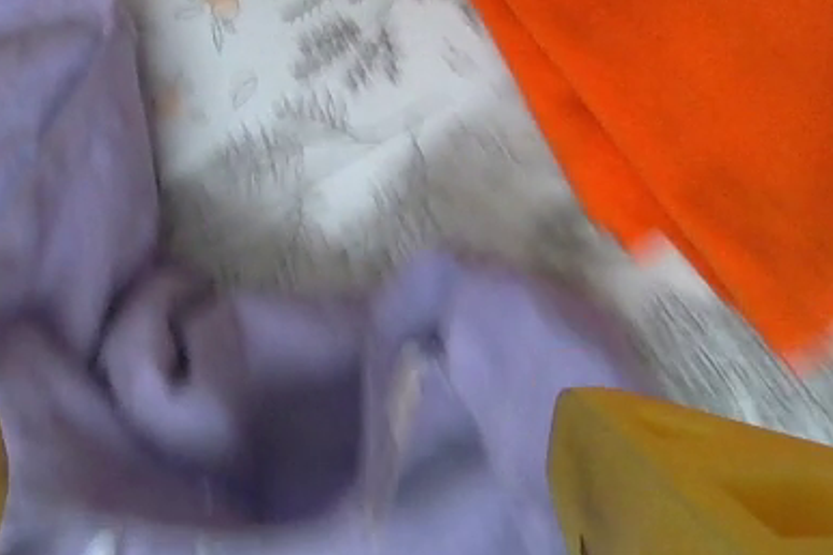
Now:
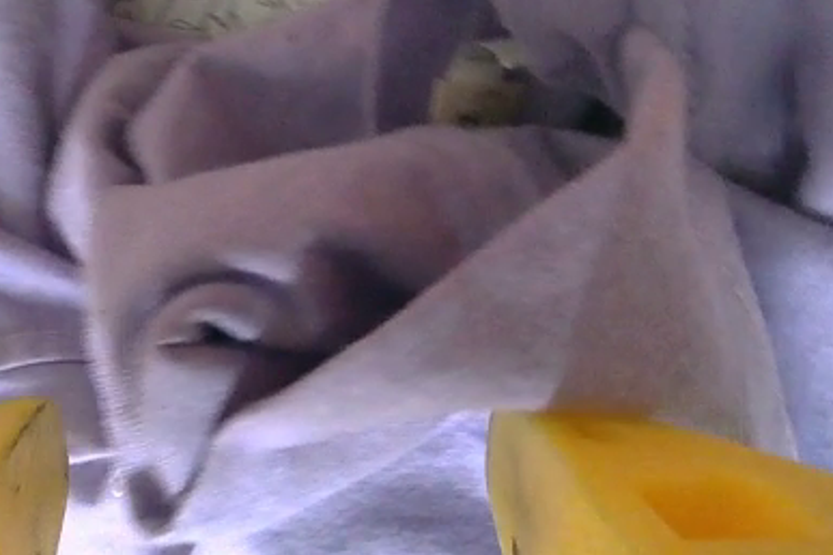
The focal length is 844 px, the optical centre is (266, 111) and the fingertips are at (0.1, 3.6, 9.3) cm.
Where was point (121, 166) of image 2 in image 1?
[174, 350]
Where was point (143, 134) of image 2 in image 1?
[192, 335]
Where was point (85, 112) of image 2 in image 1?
[150, 303]
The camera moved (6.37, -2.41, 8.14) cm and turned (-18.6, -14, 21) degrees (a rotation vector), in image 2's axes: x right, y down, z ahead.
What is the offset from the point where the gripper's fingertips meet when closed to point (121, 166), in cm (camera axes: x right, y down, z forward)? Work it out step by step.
Same point in image 1: (174, 350)
Lens distortion: small
Corrected for the turn = (174, 350) rotated by (18.6, 14, -21) degrees = (418, 55)
Disparity in x = 418 - 121 = 297 px
Pixels from centre = 418 - 266 = 152 px
Depth = (focal length × move right - pixels from centre × move ahead) / disparity = (844 × 6.37 - 152 × 8.14) / 297 = (5376.28 - 1237.28) / 297 = 4139 / 297 = 13.9 cm
Right of the camera = (x - centre x) × depth / focal length = (121 - 266) × 13.9 / 844 = -2.4 cm
Down from the camera = (y - centre y) × depth / focal length = (166 - 111) × 13.9 / 844 = 0.9 cm
Offset = (right, down, depth) - fingertips = (-2.4, 0.9, 13.9) - (0.1, 3.6, 9.3) = (-2.5, -2.7, 4.6) cm
If I closed now, would that point be between the fingertips? no
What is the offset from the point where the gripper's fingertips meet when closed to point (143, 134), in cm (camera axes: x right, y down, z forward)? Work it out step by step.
Same point in image 1: (192, 335)
Lens distortion: small
Corrected for the turn = (192, 335) rotated by (18.6, 14, -21) degrees = (430, 36)
Disparity in x = 430 - 143 = 287 px
Pixels from centre = 430 - 266 = 164 px
Depth = (focal length × move right - pixels from centre × move ahead) / disparity = (844 × 6.37 - 164 × 8.14) / 287 = (5376.28 - 1334.96) / 287 = 4041.32 / 287 = 14.1 cm
Right of the camera = (x - centre x) × depth / focal length = (143 - 266) × 14.1 / 844 = -2.1 cm
Down from the camera = (y - centre y) × depth / focal length = (134 - 111) × 14.1 / 844 = 0.4 cm
Offset = (right, down, depth) - fingertips = (-2.1, 0.4, 14.1) - (0.1, 3.6, 9.3) = (-2.2, -3.2, 4.8) cm
If I closed now, would that point be between the fingertips? no
